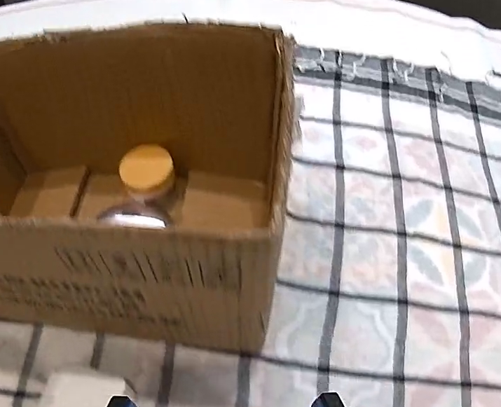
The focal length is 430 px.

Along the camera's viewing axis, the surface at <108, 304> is 222mm out.
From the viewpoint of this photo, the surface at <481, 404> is 253mm away.
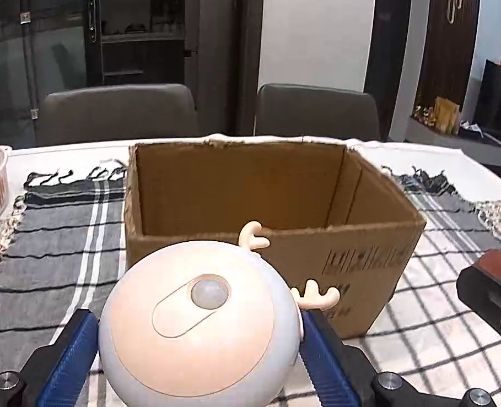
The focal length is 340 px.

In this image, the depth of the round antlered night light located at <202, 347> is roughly 89mm.
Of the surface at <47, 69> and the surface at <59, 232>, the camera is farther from the surface at <47, 69>.
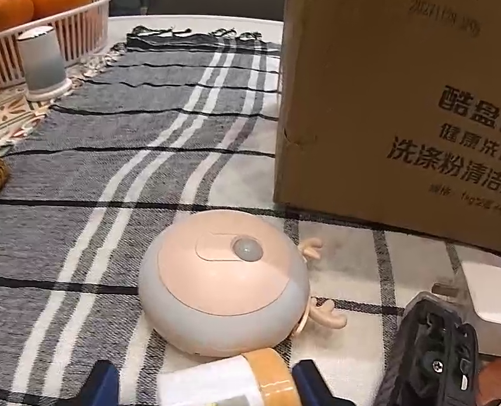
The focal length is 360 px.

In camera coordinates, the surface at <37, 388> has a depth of 112mm.
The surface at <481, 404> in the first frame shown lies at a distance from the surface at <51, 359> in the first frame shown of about 314mm.
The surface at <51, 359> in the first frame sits 269mm from the camera.
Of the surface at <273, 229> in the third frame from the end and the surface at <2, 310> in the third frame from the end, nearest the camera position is the surface at <273, 229> in the third frame from the end.
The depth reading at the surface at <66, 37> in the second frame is 1273mm.
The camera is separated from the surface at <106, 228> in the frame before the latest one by 432mm.
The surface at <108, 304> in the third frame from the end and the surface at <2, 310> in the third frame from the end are 106mm apart.
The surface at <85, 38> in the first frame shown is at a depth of 249mm.
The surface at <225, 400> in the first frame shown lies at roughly 256mm from the camera.
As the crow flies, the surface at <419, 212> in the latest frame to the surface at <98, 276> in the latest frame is 174mm.
